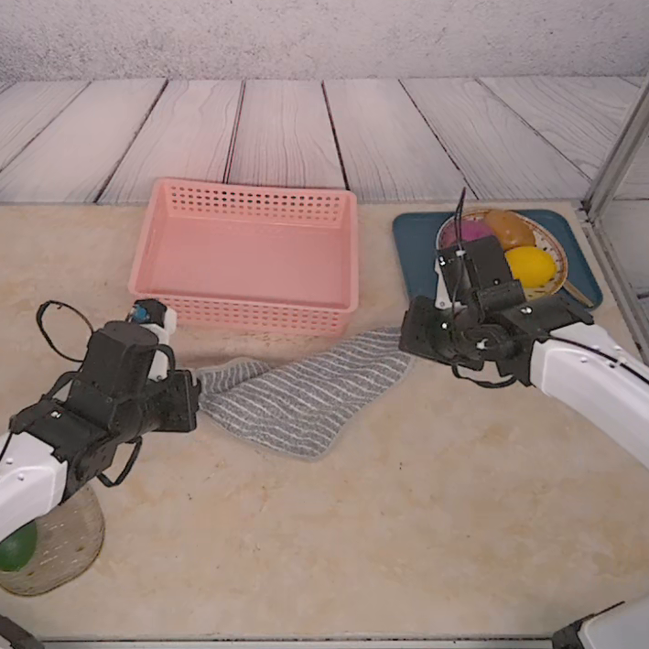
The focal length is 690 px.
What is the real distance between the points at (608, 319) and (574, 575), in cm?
41.9
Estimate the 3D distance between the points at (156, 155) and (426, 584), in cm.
76.4
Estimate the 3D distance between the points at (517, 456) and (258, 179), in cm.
60.7
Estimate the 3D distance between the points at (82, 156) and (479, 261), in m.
0.741
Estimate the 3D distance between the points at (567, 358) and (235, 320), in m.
0.545
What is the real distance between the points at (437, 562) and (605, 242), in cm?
70.7
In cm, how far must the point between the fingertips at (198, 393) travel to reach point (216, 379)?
3.0
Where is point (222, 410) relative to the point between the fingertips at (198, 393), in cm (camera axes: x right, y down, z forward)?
3.1, 1.8, -1.7
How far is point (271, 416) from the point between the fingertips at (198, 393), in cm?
9.4
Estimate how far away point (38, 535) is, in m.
0.862
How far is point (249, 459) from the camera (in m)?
0.931
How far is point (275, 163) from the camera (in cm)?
120.1
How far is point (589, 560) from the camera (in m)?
0.845
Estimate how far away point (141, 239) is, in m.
1.084
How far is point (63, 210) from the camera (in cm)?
124.7
